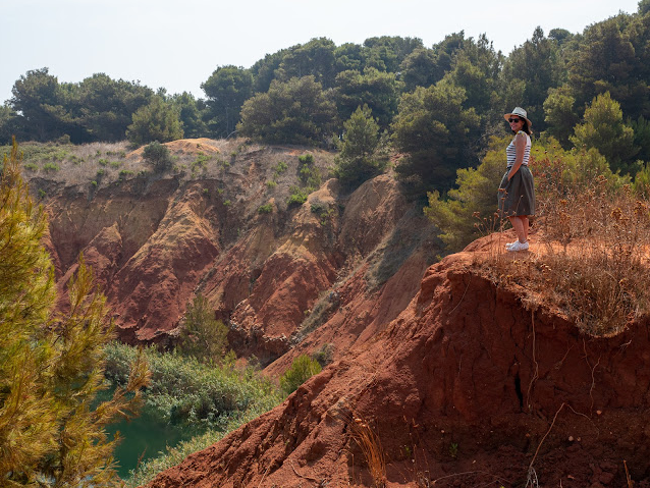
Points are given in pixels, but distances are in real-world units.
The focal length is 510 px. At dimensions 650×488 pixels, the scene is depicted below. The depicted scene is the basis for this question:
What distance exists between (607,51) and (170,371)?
70.5 feet

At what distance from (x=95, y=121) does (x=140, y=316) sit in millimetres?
25245

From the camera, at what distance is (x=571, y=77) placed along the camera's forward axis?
20.9 meters

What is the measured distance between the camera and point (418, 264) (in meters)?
19.1

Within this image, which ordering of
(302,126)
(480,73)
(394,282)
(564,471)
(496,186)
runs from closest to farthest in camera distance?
(564,471), (496,186), (394,282), (480,73), (302,126)

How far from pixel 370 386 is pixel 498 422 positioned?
1.29 metres

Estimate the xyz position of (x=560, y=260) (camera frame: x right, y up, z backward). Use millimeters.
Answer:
(2221, -153, -4813)

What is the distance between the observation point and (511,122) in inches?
250

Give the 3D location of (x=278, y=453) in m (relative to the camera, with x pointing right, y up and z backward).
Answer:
(-0.53, -2.41, -5.88)

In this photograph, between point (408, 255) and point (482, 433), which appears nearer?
point (482, 433)

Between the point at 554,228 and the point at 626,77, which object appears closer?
the point at 554,228

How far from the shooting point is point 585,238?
550 cm

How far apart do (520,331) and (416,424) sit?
4.29 feet

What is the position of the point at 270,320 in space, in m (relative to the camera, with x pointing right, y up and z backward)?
(-2.40, -3.37, -22.53)

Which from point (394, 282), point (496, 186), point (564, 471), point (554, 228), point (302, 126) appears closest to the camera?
point (564, 471)

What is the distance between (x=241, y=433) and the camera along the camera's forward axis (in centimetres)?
708

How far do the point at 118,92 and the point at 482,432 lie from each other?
1883 inches

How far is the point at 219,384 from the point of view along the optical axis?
57.2 ft

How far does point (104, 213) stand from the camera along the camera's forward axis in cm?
3173

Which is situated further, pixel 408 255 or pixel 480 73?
pixel 480 73

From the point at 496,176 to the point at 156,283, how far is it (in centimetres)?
1925

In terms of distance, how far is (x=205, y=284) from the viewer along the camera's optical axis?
1075 inches

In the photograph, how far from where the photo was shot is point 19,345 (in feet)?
20.0
